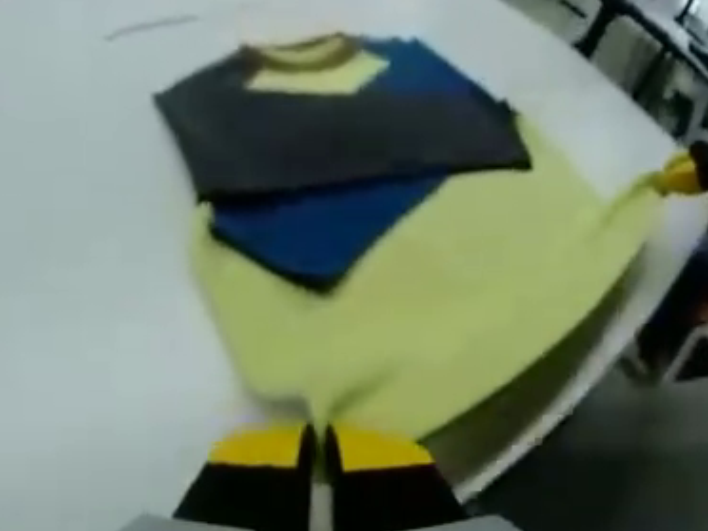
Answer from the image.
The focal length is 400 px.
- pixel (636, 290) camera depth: 30 cm.
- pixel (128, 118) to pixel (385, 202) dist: 24 cm.
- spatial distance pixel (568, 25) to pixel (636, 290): 411 cm.
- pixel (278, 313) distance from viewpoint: 23 cm.
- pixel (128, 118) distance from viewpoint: 30 cm.
